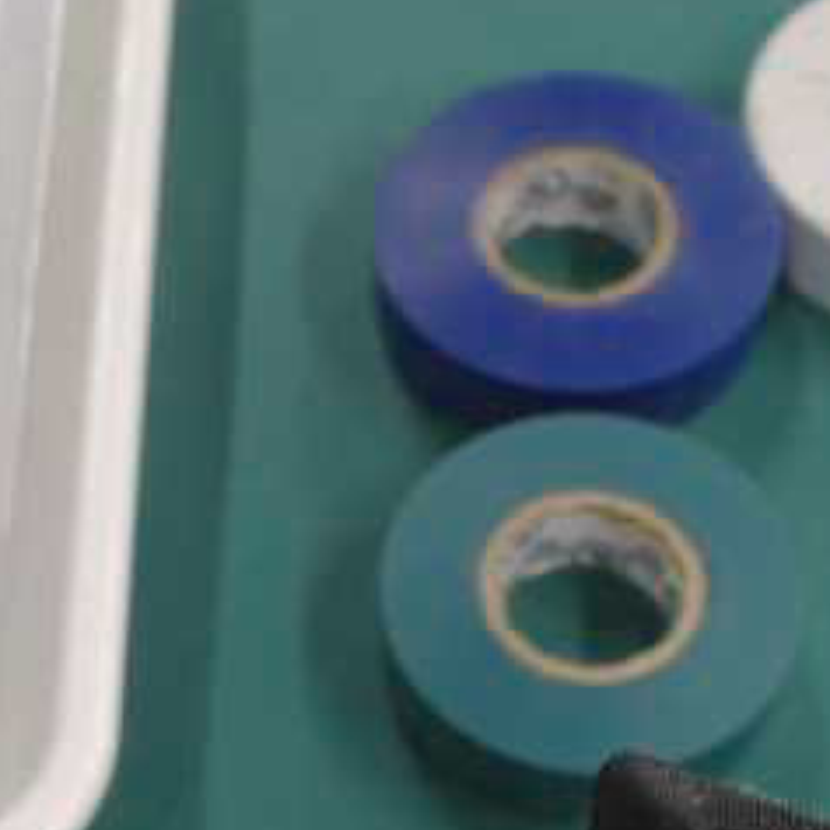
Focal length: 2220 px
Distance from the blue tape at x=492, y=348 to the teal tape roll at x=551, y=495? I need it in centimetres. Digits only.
3.3

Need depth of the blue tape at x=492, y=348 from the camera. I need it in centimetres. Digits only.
40.2

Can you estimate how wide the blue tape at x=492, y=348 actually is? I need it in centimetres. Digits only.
7.4

